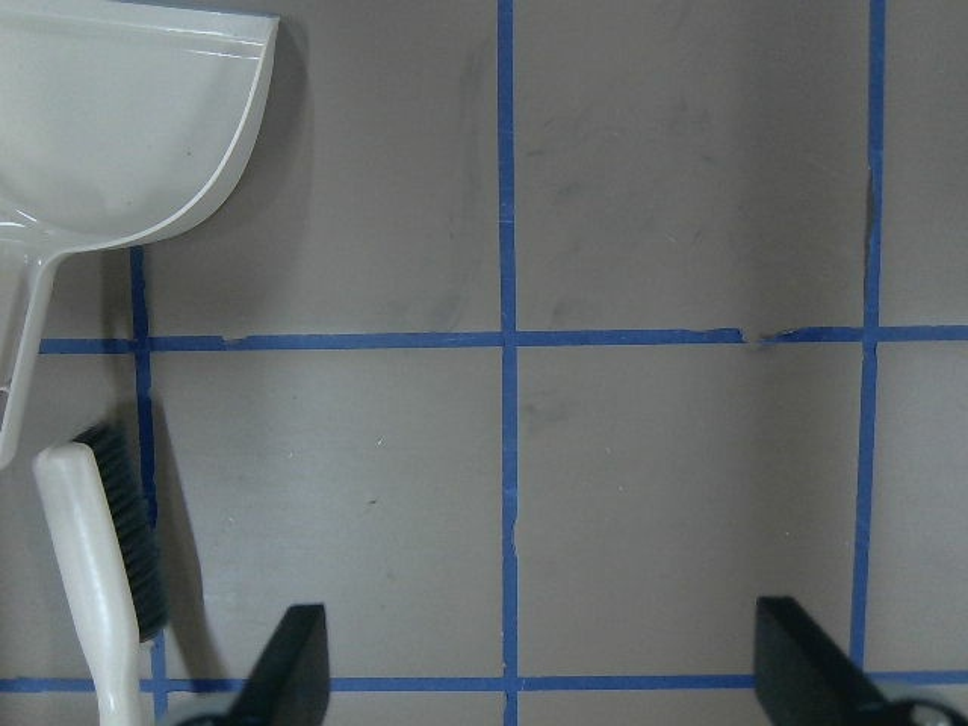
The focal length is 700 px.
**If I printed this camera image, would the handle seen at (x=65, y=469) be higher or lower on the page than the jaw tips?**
higher

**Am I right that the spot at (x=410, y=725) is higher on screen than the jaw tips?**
no

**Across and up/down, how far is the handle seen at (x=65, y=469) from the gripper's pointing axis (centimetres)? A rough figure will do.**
left 26; down 3

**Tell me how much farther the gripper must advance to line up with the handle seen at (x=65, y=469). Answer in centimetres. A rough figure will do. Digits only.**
25

